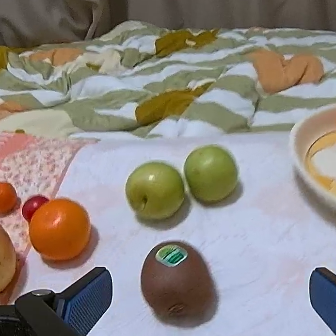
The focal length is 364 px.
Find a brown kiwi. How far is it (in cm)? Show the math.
Pixel: (178, 284)
Opposite edges: (143, 297), (210, 272)
Size in the image = √((210 − 143)² + (297 − 272)²) = 72 px
Actual size ≈ 5.1 cm
Distance from the camera = focal length × actual size ÷ size in the image = 364 × 5.1 ÷ 72 = 25.8 cm
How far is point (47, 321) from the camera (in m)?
0.076
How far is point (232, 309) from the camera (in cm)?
26.6
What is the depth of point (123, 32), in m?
1.260
